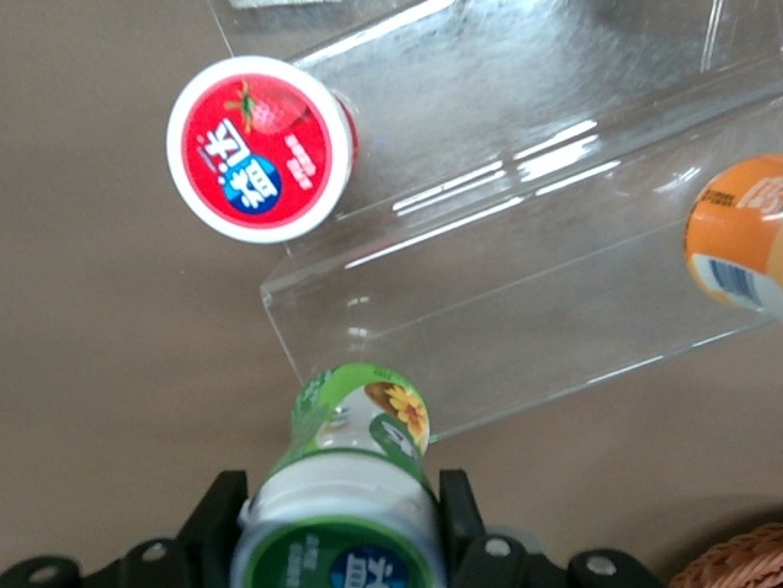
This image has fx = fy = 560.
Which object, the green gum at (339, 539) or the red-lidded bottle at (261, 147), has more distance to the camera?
The red-lidded bottle

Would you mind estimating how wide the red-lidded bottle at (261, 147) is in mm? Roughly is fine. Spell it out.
Fifty-five millimetres

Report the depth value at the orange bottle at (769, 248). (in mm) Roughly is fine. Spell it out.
One hundred forty-six millimetres

